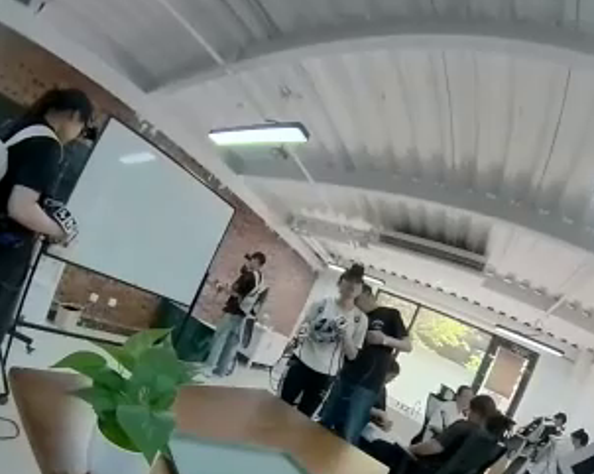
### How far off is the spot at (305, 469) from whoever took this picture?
Around 0.5 metres.

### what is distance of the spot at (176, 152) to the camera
Around 3.5 metres.

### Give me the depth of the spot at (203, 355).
Around 3.6 metres.

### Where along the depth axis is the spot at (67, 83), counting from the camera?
Around 2.4 metres.

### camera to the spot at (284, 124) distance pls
Around 2.6 metres.

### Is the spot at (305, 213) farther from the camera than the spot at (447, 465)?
Yep.

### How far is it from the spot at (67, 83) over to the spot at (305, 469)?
Around 3.5 metres.

